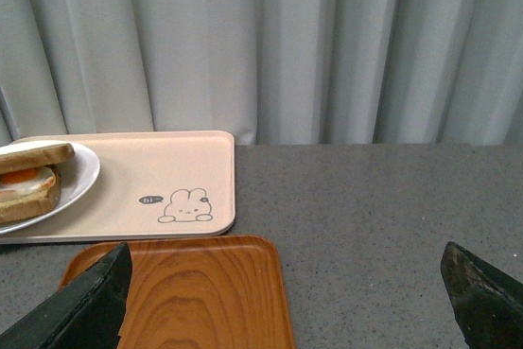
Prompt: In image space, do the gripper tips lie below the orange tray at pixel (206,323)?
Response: no

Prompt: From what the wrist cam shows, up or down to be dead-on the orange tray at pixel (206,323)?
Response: down

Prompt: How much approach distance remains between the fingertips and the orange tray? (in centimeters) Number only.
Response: 15.0

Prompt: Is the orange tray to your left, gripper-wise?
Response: yes

